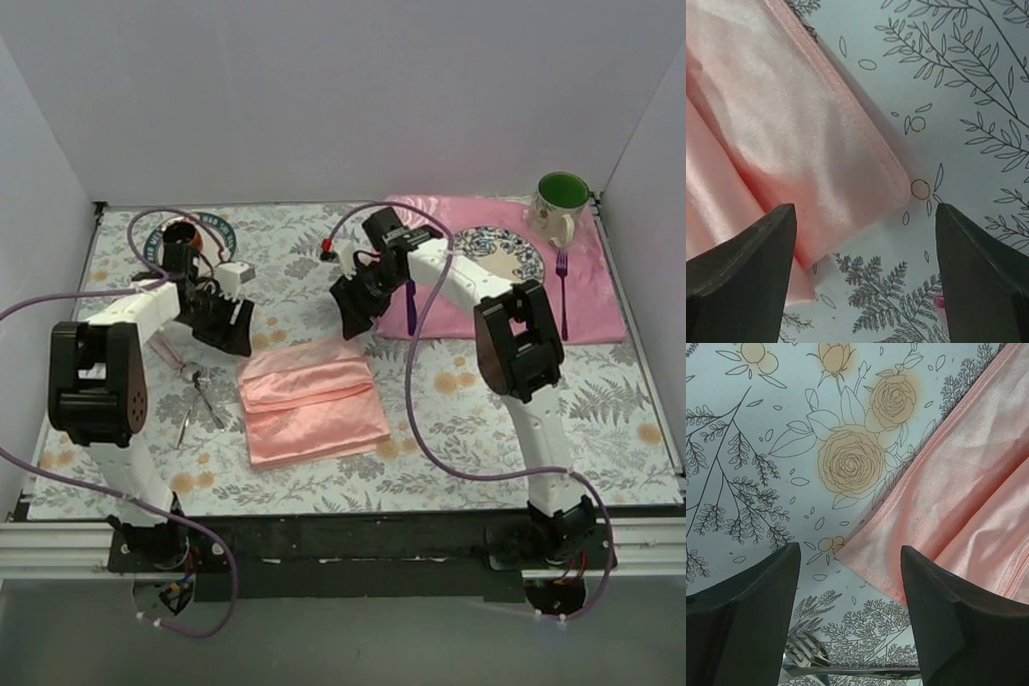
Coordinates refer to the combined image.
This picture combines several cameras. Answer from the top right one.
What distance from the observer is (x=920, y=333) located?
0.191m

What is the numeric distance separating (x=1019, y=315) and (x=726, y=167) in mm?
161

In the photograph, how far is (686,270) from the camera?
89mm

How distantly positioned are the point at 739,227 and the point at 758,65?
0.242ft

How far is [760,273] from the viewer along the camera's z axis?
103 mm

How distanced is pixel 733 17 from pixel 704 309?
0.476 ft

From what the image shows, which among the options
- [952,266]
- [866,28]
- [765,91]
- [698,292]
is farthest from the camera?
[765,91]

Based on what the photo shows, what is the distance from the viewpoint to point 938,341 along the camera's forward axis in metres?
0.189

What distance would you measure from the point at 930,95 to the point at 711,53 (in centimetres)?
10.0

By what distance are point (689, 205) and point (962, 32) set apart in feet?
0.493

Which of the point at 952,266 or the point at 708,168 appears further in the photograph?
the point at 708,168

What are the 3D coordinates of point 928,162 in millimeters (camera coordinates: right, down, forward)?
(28, -3, 167)

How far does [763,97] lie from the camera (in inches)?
7.35

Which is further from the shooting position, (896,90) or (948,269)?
(896,90)

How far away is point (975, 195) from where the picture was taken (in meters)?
0.164

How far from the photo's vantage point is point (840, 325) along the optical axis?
0.677 ft

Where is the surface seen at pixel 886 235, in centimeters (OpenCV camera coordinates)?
(1.3, 2.7, 18.3)

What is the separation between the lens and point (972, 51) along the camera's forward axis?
0.492ft

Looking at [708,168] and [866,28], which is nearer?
[866,28]

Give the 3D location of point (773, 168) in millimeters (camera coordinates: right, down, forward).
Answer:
(-38, -2, 195)

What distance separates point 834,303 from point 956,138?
9.9cm

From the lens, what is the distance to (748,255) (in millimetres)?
96

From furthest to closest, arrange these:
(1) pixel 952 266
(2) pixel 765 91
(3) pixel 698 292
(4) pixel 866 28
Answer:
(2) pixel 765 91 → (4) pixel 866 28 → (1) pixel 952 266 → (3) pixel 698 292
